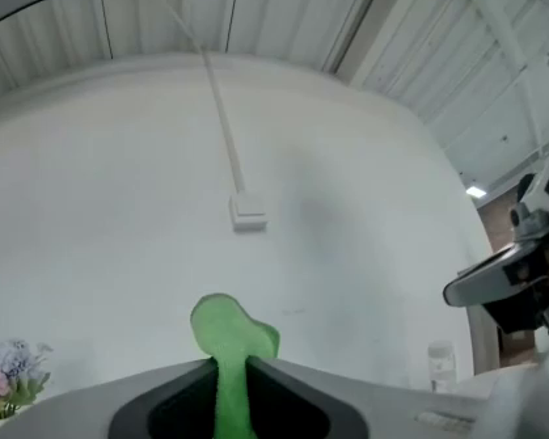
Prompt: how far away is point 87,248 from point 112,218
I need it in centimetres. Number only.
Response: 9.9

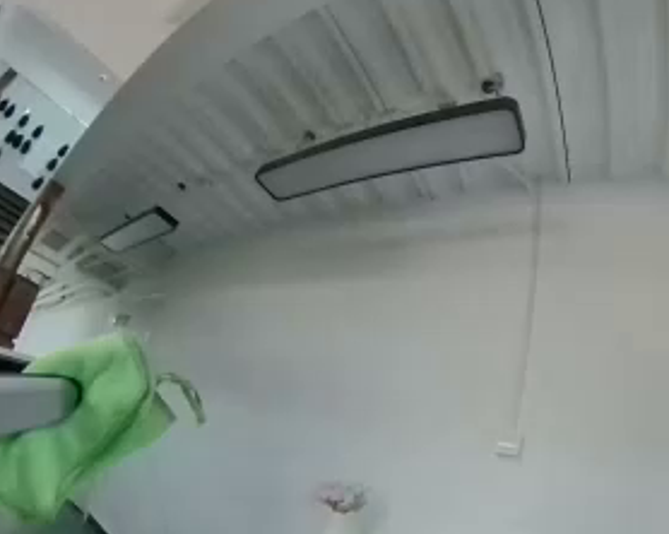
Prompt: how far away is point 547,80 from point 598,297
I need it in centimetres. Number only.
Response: 86.2

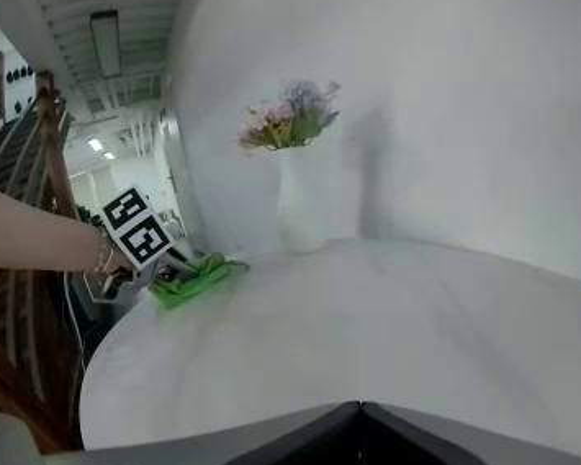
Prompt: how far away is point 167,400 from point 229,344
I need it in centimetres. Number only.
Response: 9.3

